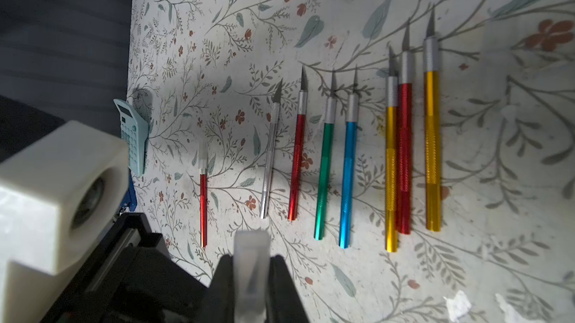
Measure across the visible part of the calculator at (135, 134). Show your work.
Real size ≈ 13.6 cm
Edge pixels: (129, 104), (143, 173)
Size in the image = √((143 − 129)² + (173 − 104)²) = 70 px
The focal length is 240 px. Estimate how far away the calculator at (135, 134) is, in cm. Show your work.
Depth = focal length × real size ÷ size in the image = 240 × 13.6 ÷ 70 = 46.6 cm
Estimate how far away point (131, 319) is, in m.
0.098
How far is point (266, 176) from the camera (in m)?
0.253
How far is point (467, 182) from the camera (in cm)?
14.4
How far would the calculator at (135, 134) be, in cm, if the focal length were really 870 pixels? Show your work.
Depth = focal length × real size ÷ size in the image = 870 × 13.6 ÷ 70 = 169.0 cm
